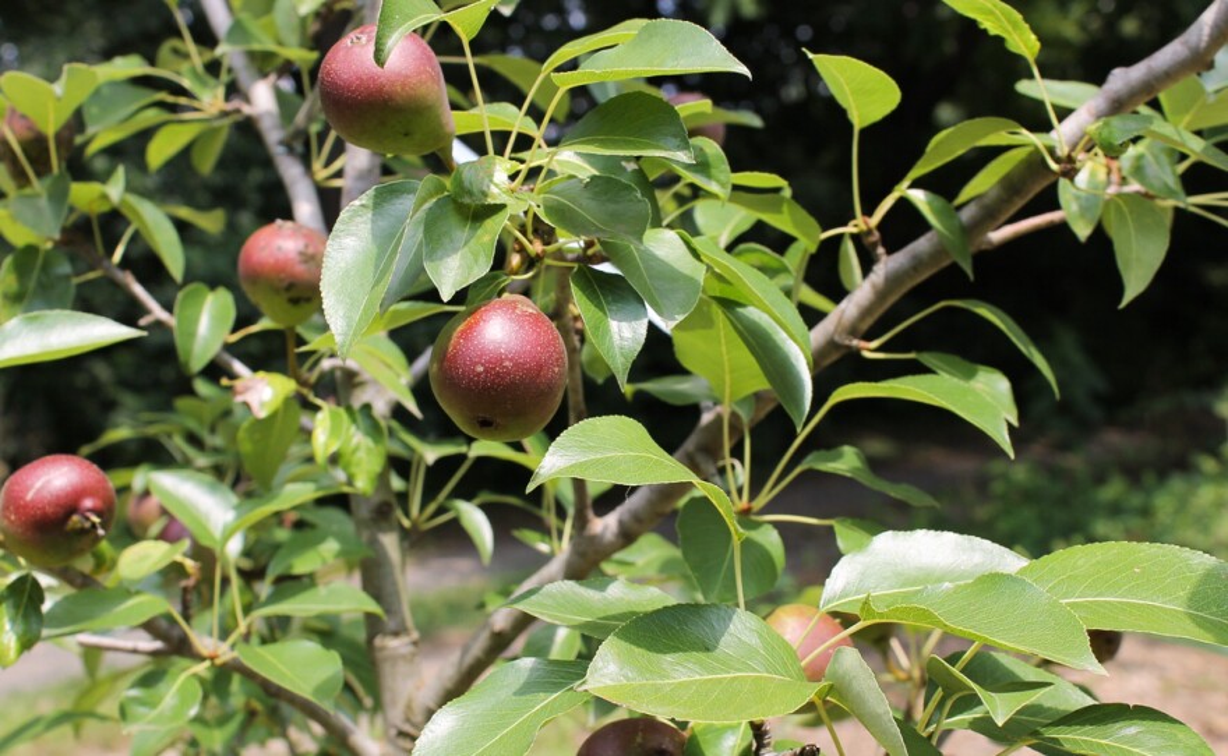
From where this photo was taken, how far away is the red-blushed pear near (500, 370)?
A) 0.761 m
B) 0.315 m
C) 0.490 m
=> C
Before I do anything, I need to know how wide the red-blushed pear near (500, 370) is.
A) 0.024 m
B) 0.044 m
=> B
